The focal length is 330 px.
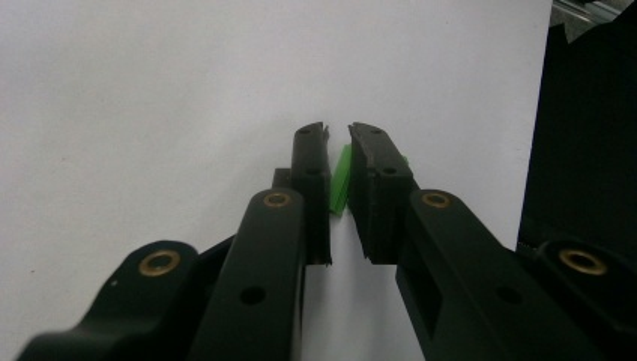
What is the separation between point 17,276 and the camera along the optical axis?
9.2 cm

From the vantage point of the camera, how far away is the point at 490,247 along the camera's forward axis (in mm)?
63

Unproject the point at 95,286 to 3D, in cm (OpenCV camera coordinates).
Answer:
(-6.5, 3.1, 9.5)

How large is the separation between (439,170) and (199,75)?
94mm

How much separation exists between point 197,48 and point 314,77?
0.043 meters

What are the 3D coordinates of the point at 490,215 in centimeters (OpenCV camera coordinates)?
(6.5, 1.3, 12.2)

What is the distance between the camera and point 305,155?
93 mm

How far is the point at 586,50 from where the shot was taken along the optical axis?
16.4 centimetres

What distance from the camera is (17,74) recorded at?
0.343ft

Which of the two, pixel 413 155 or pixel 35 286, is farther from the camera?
pixel 413 155

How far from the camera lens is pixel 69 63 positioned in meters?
0.108

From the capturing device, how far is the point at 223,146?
11.0 centimetres

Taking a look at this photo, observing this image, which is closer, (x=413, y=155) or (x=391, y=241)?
(x=391, y=241)

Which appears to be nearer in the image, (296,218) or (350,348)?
(296,218)

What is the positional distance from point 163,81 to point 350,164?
2.79 inches

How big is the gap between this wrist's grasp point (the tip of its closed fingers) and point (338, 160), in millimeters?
3

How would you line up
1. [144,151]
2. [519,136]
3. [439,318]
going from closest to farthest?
[439,318], [144,151], [519,136]

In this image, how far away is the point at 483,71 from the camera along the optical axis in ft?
0.449

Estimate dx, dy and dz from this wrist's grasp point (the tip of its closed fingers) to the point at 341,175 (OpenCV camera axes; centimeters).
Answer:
(0.3, 0.3, -0.5)

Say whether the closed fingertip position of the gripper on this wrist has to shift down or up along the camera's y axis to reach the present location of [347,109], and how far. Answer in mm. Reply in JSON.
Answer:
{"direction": "up", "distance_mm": 22}

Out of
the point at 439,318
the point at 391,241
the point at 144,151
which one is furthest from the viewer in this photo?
the point at 144,151

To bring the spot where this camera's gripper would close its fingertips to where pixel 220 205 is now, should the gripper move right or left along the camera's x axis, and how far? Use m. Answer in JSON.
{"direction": "left", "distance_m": 0.037}

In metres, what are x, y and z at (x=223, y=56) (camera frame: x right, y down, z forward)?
(-0.035, -0.045, 0.118)

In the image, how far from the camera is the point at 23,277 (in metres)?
0.092

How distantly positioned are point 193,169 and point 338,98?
2.27 inches

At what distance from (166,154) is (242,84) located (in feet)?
0.117
